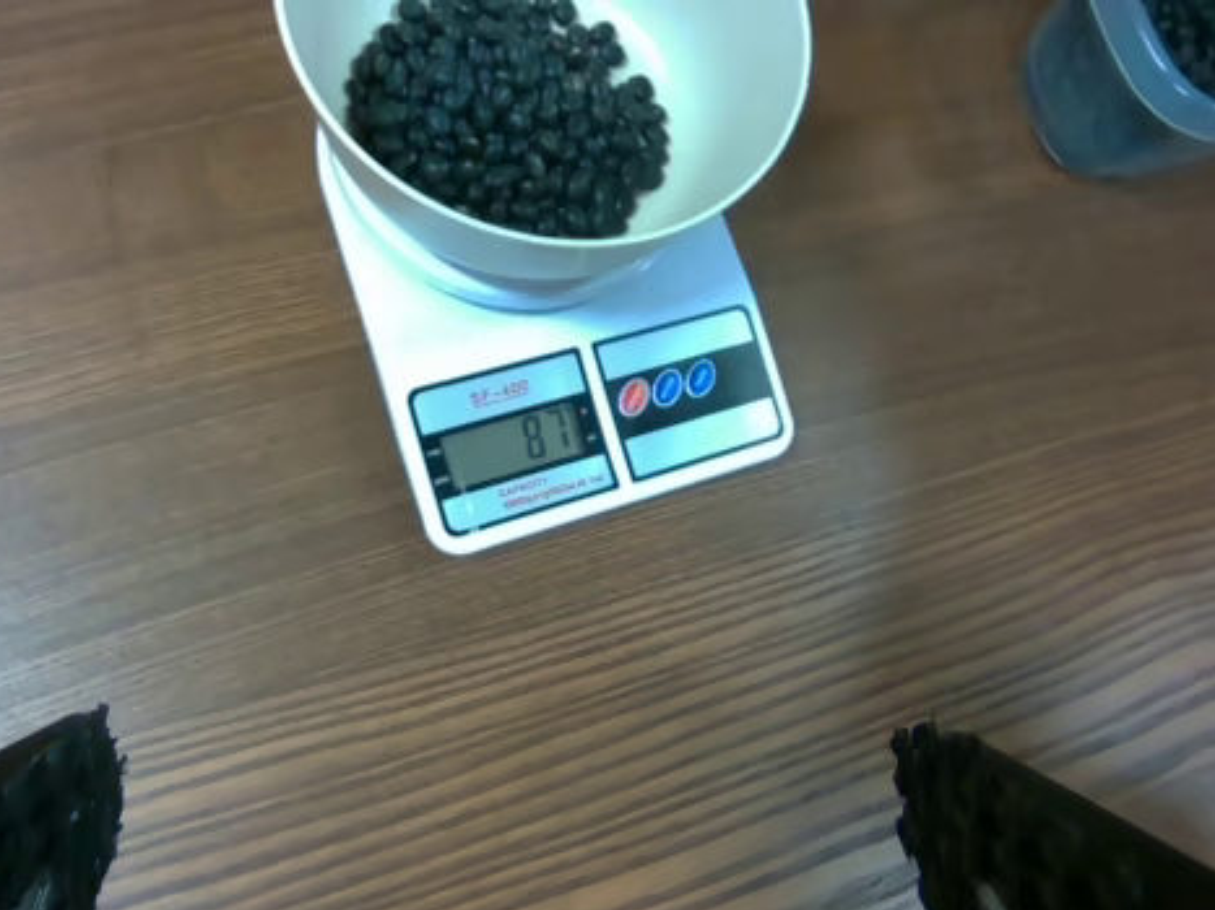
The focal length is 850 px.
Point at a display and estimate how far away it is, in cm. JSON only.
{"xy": [513, 445], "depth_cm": 31.2}
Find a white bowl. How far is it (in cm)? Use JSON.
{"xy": [721, 50], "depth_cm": 30.4}
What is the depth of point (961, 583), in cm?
35.6
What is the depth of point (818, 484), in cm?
35.3
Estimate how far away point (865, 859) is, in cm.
32.5
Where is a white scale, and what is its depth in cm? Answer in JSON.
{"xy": [576, 406], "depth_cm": 31.8}
